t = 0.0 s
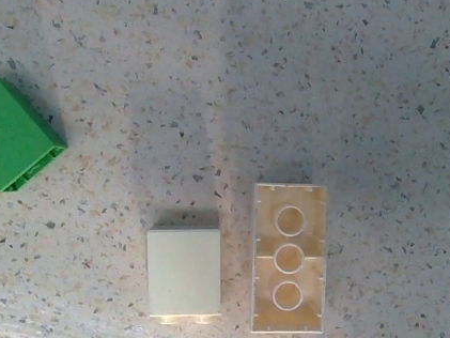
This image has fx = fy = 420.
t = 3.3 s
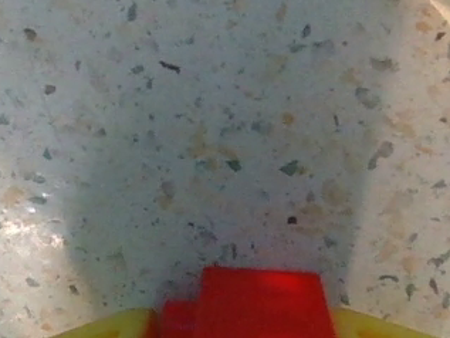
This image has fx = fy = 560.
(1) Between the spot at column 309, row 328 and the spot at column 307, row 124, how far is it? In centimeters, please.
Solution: approximately 2.9 cm
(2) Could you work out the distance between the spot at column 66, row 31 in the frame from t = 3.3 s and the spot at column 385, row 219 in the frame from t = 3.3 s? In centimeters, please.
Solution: approximately 5.7 cm
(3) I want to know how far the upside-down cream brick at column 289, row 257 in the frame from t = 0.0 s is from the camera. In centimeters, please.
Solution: approximately 17.4 cm
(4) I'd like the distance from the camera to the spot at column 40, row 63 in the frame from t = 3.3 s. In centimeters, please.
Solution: approximately 8.2 cm
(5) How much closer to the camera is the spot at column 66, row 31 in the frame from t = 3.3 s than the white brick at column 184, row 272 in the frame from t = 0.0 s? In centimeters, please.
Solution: 9.8 cm
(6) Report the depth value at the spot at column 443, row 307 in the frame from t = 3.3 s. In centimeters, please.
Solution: approximately 9.3 cm
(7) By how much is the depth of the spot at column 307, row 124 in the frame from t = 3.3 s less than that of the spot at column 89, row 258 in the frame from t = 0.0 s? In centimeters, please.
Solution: 11.0 cm
